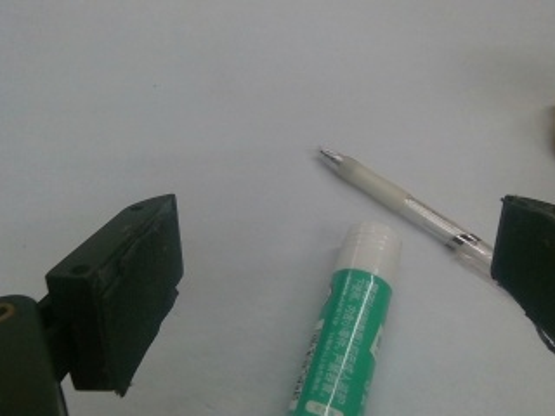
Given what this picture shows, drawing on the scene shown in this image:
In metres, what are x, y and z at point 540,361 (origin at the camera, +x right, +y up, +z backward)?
(0.118, -0.069, -0.162)

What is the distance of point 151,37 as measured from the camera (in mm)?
238

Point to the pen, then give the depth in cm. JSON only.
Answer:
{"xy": [403, 205], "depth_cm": 19.0}

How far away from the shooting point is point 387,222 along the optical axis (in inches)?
7.49

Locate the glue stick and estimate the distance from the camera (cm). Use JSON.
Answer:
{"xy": [351, 330], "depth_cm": 13.1}

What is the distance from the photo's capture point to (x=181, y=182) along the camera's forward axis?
18.3 centimetres

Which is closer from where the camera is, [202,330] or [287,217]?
[202,330]

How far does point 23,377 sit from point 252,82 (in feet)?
0.681

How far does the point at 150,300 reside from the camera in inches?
3.26

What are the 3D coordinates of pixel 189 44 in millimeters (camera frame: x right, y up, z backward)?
(-56, 105, -242)

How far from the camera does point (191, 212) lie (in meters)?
0.175

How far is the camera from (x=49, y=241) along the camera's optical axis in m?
0.156

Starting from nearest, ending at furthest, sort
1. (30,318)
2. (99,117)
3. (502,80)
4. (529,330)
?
1. (30,318)
2. (529,330)
3. (99,117)
4. (502,80)

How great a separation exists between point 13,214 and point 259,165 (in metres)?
0.109

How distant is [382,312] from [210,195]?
0.095 metres

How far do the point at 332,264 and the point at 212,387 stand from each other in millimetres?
71

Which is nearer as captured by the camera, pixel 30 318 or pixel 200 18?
pixel 30 318

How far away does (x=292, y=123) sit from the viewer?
21.7cm

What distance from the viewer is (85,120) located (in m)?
0.193
